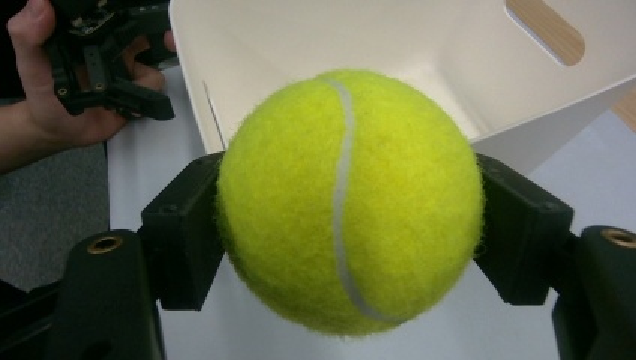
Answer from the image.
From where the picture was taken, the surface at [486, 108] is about 31.7 cm away.
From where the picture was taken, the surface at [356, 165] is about 6.6 cm away.
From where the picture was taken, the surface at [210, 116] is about 18.8 cm away.
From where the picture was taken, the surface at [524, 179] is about 8.5 cm away.
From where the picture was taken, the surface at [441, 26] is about 32.1 cm away.
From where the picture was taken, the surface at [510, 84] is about 29.0 cm away.
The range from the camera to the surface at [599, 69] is 22.2 cm.
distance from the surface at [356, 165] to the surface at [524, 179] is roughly 5.0 cm
